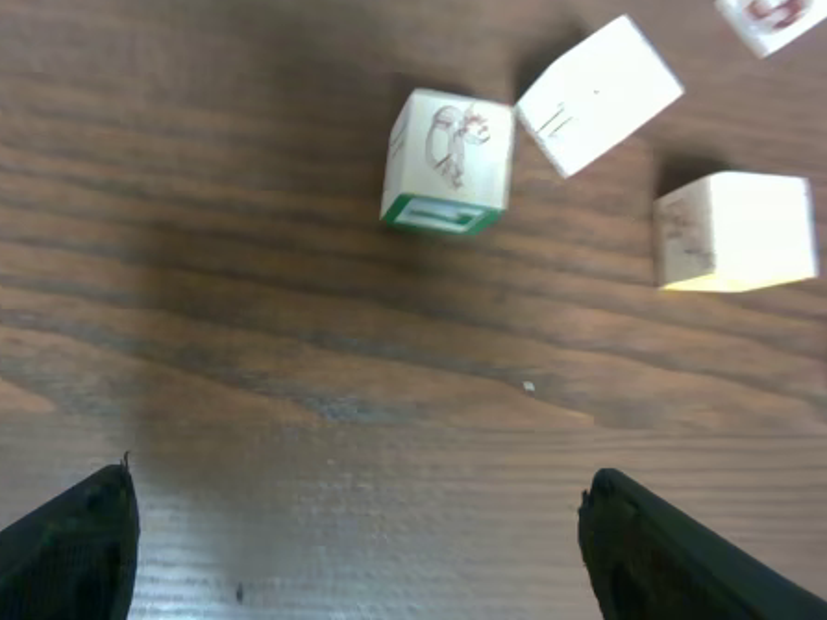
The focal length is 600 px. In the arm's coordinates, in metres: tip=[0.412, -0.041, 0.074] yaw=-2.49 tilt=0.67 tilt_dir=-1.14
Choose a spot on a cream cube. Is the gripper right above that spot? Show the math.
Cream cube: at (737, 219)
Spot straight below the gripper: (309, 458)
Gap right in the image ~ 0.123 m
Gap up in the image ~ 0.070 m
Image right, in the arm's axes = (cos(yaw), sin(yaw)) = (cos(-2.49), sin(-2.49)) = (-0.795, -0.606)
Image up, in the arm's axes = (-sin(yaw), cos(yaw)) = (0.606, -0.795)
Move = gap right * image right + gap up * image up = 0.123 * (-0.795, -0.606) + 0.070 * (0.606, -0.795) = (-0.055, -0.130) m
Goal = tip + move = (0.412, -0.041) + (-0.055, -0.130) = (0.357, -0.171) m
Length of the move = sqrt((-0.055)**2 + (-0.130)**2) = 0.141 m
Lined up (within 0.02 m)? 0.141 >= 0.02, so no
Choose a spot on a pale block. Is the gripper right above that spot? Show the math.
Pale block: at (609, 84)
Spot straight below the gripper: (309, 458)
Gap right in the image ~ 0.082 m
Gap up in the image ~ 0.108 m
Image right, in the arm's axes = (cos(yaw), sin(yaw)) = (cos(-2.49), sin(-2.49)) = (-0.795, -0.606)
Image up, in the arm's axes = (-sin(yaw), cos(yaw)) = (0.606, -0.795)
Move = gap right * image right + gap up * image up = 0.082 * (-0.795, -0.606) + 0.108 * (0.606, -0.795) = (0.000, -0.136) m
Goal = tip + move = (0.412, -0.041) + (0.000, -0.136) = (0.412, -0.177) m
Length of the move = sqrt(0.000**2 + (-0.136)**2) = 0.136 m
Lined up (within 0.02 m)? 0.136 >= 0.02, so no
